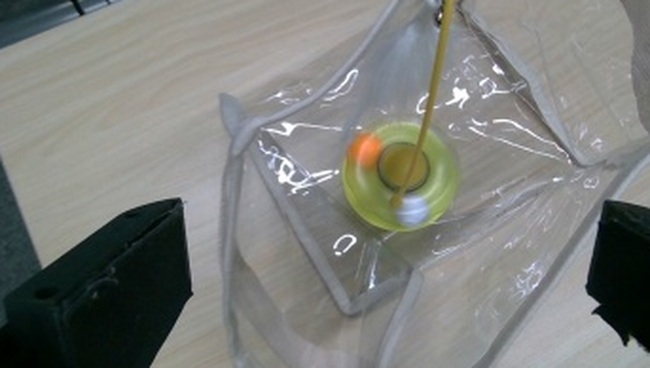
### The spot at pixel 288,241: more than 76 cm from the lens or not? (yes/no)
No.

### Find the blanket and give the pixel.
No blanket in view, so I can't say.

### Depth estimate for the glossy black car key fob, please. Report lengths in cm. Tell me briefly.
This photo doesn't show any glossy black car key fob.

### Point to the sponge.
I don't see any sponge in this image.

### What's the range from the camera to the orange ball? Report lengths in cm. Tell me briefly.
Along the camera's viewing axis, the orange ball is 29 cm out.

